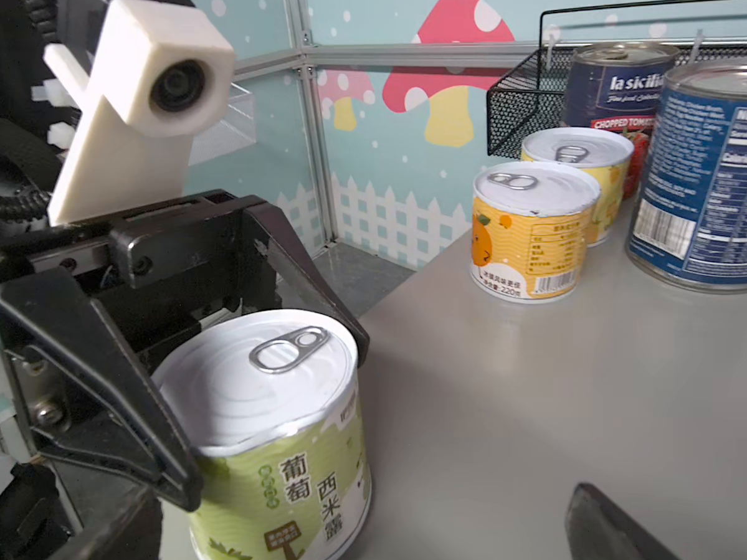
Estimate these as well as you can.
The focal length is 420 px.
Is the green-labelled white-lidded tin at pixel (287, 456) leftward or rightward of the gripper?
From the hand's current position, the green-labelled white-lidded tin is to the left.

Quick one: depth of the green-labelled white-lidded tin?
The picture puts the green-labelled white-lidded tin at a depth of 4.8 inches.

